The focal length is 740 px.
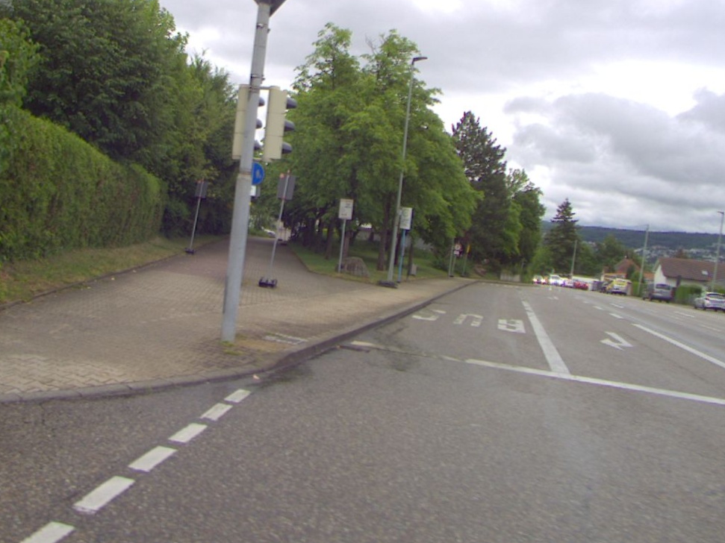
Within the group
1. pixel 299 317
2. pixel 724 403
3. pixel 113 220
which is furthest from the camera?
pixel 113 220

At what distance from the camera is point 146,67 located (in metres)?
18.3

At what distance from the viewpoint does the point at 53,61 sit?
1738 centimetres

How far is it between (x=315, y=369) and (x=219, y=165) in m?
28.0

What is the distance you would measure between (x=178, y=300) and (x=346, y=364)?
4520mm

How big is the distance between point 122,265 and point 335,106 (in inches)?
552

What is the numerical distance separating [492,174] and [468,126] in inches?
202

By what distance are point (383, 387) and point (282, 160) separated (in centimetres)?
283

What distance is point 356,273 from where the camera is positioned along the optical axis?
29.5 m

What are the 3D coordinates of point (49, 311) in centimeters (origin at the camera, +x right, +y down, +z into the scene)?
(-405, 52, 908)

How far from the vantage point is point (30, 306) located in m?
9.09

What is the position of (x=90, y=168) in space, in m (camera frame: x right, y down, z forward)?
(-5.58, -2.02, 14.44)

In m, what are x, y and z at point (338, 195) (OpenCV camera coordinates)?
(-1.10, -3.22, 32.59)

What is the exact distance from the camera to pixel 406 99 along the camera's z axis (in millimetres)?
30650

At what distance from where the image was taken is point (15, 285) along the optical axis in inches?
382

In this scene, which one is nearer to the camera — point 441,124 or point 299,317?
point 299,317

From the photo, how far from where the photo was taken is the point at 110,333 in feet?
27.8

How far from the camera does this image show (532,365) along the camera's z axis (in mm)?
12350

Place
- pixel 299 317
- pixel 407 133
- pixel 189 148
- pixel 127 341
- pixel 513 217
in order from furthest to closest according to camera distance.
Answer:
pixel 513 217
pixel 407 133
pixel 189 148
pixel 299 317
pixel 127 341

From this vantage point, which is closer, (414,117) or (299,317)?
(299,317)

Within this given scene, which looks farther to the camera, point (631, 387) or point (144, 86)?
point (144, 86)

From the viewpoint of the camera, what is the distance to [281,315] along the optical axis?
536 inches

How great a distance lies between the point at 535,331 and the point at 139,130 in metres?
11.2
